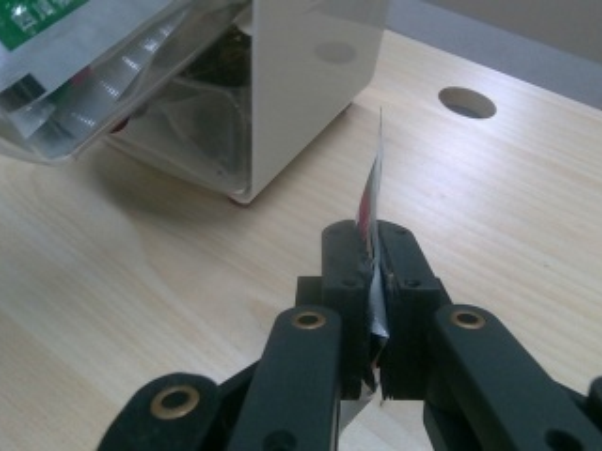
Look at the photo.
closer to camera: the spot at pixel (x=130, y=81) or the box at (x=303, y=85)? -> spot at pixel (x=130, y=81)
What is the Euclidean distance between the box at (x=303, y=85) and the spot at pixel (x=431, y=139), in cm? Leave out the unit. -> 13.2
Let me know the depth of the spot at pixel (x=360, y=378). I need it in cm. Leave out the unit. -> 7.8
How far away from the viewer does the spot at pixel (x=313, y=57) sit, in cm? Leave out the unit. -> 19.4
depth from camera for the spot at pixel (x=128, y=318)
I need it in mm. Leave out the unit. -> 181
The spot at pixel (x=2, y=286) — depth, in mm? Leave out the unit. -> 186
